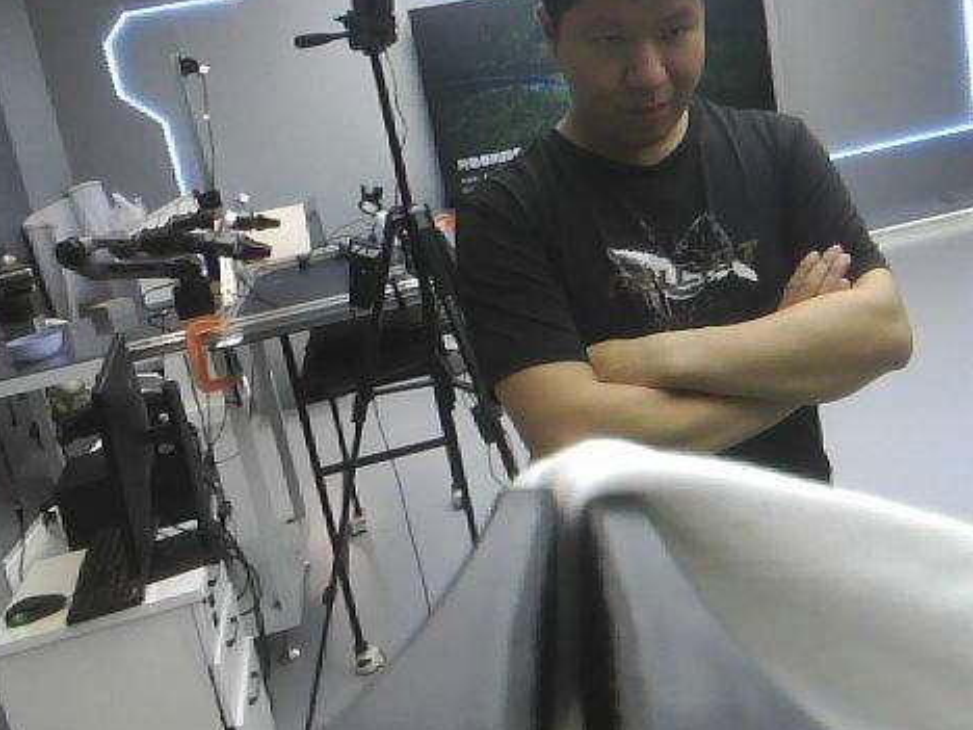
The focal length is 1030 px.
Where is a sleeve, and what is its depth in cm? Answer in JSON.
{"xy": [514, 298], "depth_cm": 91.8}
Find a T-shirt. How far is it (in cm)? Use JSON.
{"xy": [587, 248], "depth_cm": 94.1}
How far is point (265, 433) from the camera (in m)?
3.09
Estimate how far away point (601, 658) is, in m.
0.09
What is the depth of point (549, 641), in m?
0.10
